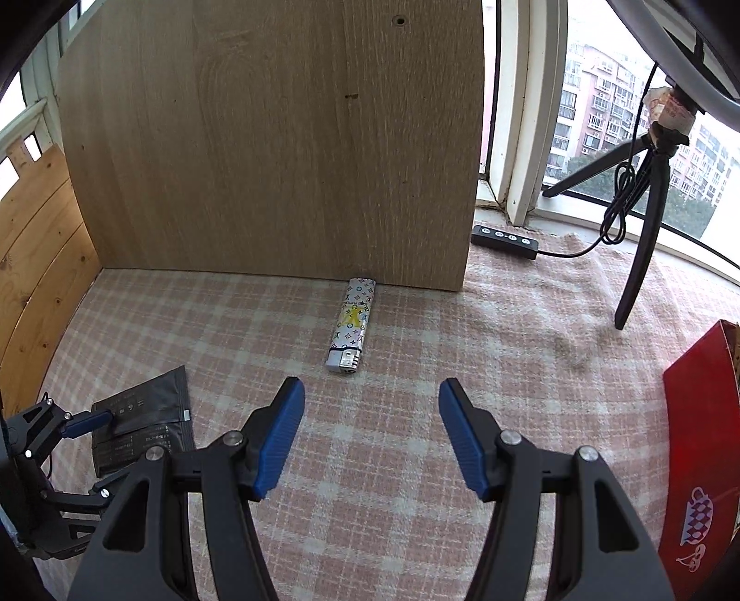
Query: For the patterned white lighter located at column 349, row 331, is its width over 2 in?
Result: No
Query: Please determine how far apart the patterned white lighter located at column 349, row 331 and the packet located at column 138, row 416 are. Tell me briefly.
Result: Estimated: 7.8 in.
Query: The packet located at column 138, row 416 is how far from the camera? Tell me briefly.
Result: Looks like 6.5 in.
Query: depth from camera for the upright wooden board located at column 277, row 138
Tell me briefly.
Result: That's 6.7 in.
